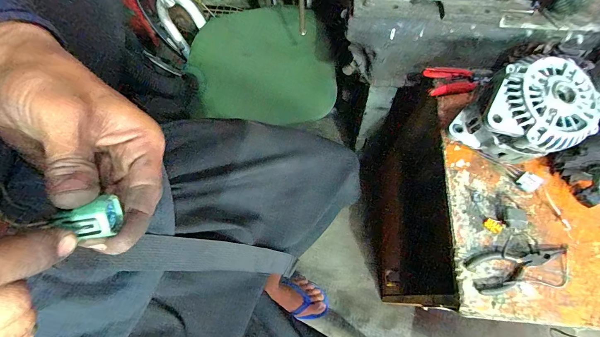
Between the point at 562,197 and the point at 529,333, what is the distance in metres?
0.604

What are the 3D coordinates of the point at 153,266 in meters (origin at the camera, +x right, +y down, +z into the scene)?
(-0.137, 0.091, 0.278)

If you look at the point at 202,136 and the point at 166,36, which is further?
the point at 166,36

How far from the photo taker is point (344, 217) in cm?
95.1

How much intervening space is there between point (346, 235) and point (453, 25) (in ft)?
2.071

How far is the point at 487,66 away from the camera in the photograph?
54.8 centimetres

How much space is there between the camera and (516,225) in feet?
1.460

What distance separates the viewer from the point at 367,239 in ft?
3.045

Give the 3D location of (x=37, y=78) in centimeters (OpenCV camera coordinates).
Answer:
(-15.2, -5.2, 17.2)

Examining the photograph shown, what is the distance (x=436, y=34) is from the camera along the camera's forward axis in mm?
549

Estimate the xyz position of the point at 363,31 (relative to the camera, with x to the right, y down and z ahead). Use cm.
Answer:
(11.8, -25.7, 55.8)

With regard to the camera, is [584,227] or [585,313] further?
[584,227]

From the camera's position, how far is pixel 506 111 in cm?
40.2

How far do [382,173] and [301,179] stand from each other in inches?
19.93

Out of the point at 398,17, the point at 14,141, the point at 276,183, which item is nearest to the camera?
the point at 14,141

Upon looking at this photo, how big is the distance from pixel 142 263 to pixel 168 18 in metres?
0.905

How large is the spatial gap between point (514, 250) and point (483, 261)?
53mm

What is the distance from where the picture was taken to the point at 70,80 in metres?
0.184

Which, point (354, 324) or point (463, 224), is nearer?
point (463, 224)

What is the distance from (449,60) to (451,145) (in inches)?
6.72

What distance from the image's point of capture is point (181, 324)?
316 mm

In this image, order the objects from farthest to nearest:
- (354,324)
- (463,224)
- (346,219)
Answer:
1. (346,219)
2. (354,324)
3. (463,224)

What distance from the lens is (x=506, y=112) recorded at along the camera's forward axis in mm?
403
